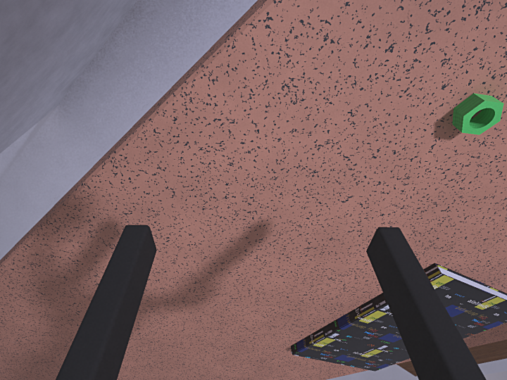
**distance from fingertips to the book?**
12.3 inches.

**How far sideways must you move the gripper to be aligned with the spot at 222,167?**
Left 1.0 inches.

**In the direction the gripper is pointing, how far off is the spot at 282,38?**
2.6 inches.

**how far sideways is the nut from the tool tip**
Right 5.0 inches.

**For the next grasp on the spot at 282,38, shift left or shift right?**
Right.

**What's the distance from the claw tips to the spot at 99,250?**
7.4 inches.

